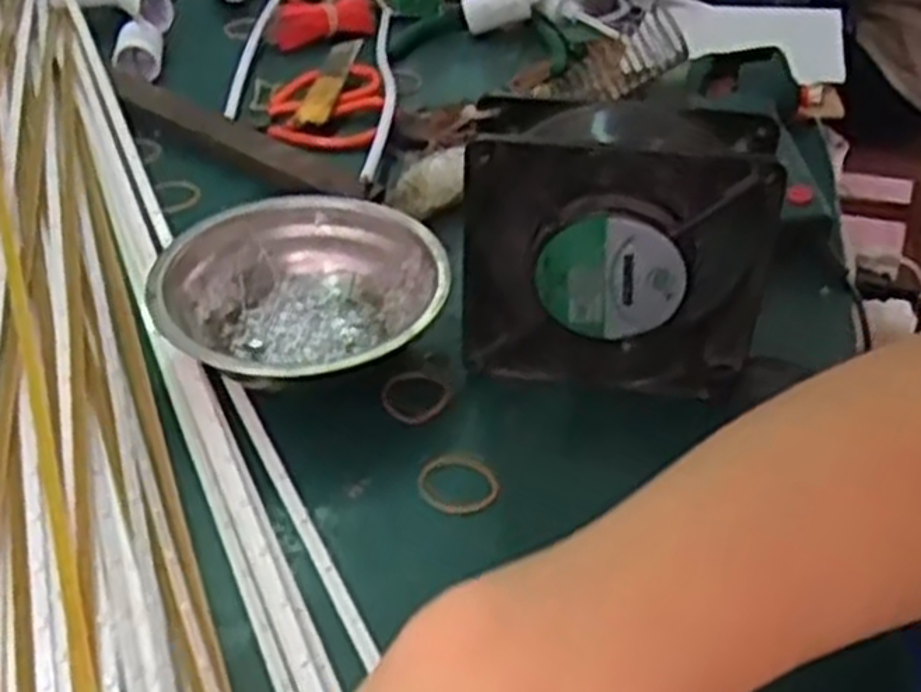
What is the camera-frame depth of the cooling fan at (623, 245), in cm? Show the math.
Edge pixels: (463, 243), (776, 241)
True size across the line of sight ≈ 13.0 cm
Size in pixels = √((776 - 463)² + (243 - 241)²) = 313 px
Focal length ≈ 1090 px
Depth = focal length · true size / size in pixels = 1090 · 13.0 / 313 = 45.3 cm
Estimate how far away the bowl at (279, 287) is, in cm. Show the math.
Edge pixels: (145, 287), (450, 287)
True size across the line of sight ≈ 13.6 cm
Size in pixels = 450 - 145 = 305 px
Depth = focal length · true size / size in pixels = 1090 · 13.6 / 305 = 48.6 cm
